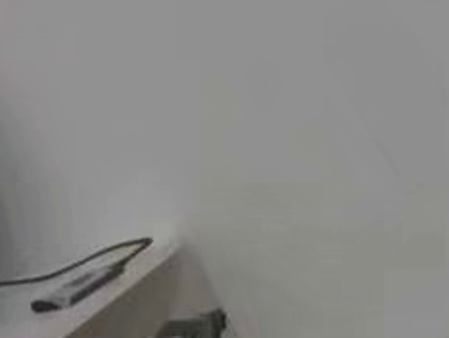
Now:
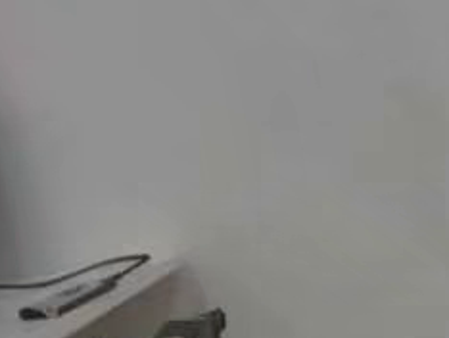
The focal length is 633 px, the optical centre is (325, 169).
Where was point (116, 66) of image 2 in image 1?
[97, 51]
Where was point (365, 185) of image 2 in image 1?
[360, 148]
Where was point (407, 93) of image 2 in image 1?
[394, 53]
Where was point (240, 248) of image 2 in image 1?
[241, 223]
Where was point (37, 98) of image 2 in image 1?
[20, 91]
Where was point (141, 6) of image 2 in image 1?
out of view
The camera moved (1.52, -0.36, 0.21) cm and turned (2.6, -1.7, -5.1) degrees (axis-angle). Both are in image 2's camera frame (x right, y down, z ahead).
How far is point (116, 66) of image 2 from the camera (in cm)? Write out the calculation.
Same point in image 1: (97, 51)
Lens distortion: small
Corrected for the turn = (97, 51) rotated by (-2.6, 1.7, 5.1) degrees = (130, 63)
Shift in x = 130 - 116 = 14 px
Pixels from centre = 130 - 325 = -195 px
Depth = (focal length * move right - pixels from centre * move ahead) / shift = (633 * 1.52 - (-195) * 0.21) / 14 = (962.16 - (-40.95)) / 14 = 1003.11 / 14 = 71.7 cm
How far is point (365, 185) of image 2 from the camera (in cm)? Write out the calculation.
Same point in image 1: (360, 148)
Lens distortion: small
Corrected for the turn = (360, 148) rotated by (-2.6, 1.7, 5.1) degrees = (379, 181)
Shift in x = 379 - 365 = 14 px
Pixels from centre = 379 - 325 = 54 px
Depth = (focal length * move right - pixels from centre * move ahead) / shift = (633 * 1.52 - 54 * 0.21) / 14 = (962.16 - 11.34) / 14 = 950.82 / 14 = 67.9 cm
